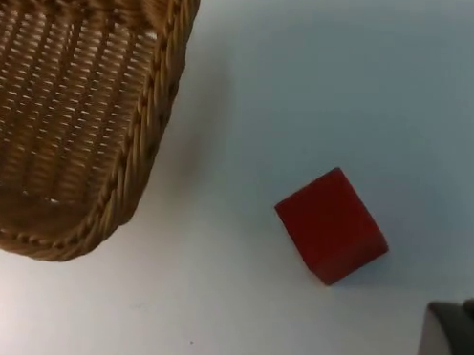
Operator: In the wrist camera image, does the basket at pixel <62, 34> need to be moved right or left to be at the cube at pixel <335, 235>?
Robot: Right
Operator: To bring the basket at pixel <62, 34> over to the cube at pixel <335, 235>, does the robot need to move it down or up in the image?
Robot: Down
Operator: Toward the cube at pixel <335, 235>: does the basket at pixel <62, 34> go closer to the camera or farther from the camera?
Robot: Closer
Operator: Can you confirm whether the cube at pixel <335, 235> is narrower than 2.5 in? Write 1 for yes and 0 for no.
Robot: 1
